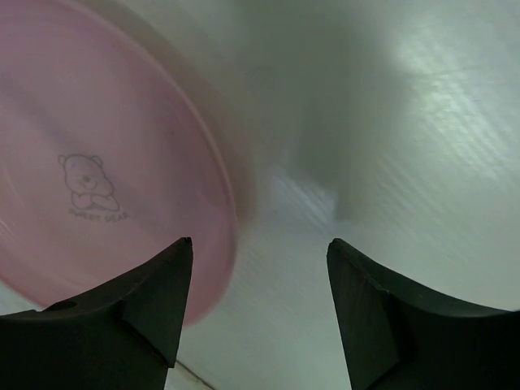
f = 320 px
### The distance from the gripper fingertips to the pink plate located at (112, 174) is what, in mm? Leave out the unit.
94

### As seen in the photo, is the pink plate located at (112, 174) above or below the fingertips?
above

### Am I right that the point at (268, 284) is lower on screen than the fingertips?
yes

